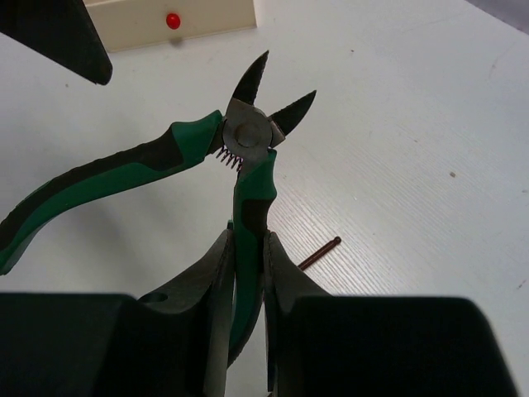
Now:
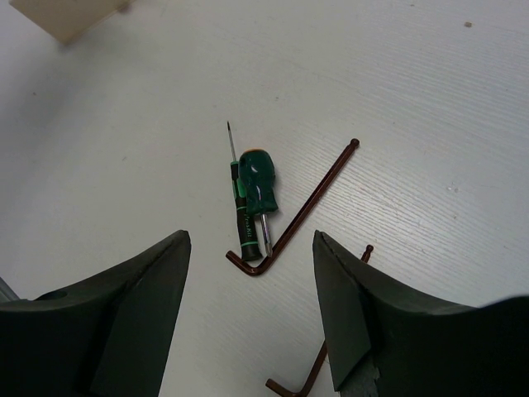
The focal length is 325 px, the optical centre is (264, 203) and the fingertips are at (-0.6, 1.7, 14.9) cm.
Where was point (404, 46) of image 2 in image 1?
[400, 172]
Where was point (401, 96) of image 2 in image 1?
[385, 213]
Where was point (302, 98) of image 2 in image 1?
[306, 184]
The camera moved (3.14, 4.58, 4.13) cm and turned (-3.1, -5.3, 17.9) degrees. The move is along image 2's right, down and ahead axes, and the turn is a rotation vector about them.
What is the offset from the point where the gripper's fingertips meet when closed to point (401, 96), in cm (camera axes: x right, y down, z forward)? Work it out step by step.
Same point in image 1: (385, 213)
Lens distortion: small
Without the rotation = (385, 213) rotated by (3.1, 5.3, -17.9) degrees = (415, 152)
Shift in y = 152 − 96 = 56 px
Pixels from centre = 152 − 203 = -51 px
Depth = (focal length × move down − pixels from centre × move ahead) ÷ shift = (325 × 4.58 − (-51) × 4.13) ÷ 56 = (1488.5 − (-210.63)) ÷ 56 = 1699.13 ÷ 56 = 30.3 cm
Right of the camera = (x − centre x) × depth ÷ focal length = (401 − 264) × 30.3 ÷ 325 = 12.8 cm
Down from the camera = (y − centre y) × depth ÷ focal length = (96 − 203) × 30.3 ÷ 325 = -10.0 cm
From the fingertips = (right, down, depth) − fingertips = (12.8, -10.0, 30.3) − (-0.6, 1.7, 14.9) = (13.4, -11.7, 15.4) cm
Is that point where the fingertips would close? no
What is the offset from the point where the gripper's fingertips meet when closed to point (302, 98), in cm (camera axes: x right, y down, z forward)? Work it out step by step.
Same point in image 1: (306, 184)
Lens distortion: small
Without the rotation = (306, 184) rotated by (3.1, 5.3, -17.9) degrees = (326, 149)
Shift in y = 149 − 98 = 51 px
Pixels from centre = 149 − 203 = -54 px
Depth = (focal length × move down − pixels from centre × move ahead) ÷ shift = (325 × 4.58 − (-54) × 4.13) ÷ 51 = (1488.5 − (-223.02)) ÷ 51 = 1711.52 ÷ 51 = 33.6 cm
Right of the camera = (x − centre x) × depth ÷ focal length = (302 − 264) × 33.6 ÷ 325 = 3.9 cm
Down from the camera = (y − centre y) × depth ÷ focal length = (98 − 203) × 33.6 ÷ 325 = -10.9 cm
From the fingertips = (right, down, depth) − fingertips = (3.9, -10.9, 33.6) − (-0.6, 1.7, 14.9) = (4.5, -12.6, 18.7) cm
Is that point where the fingertips would close? no
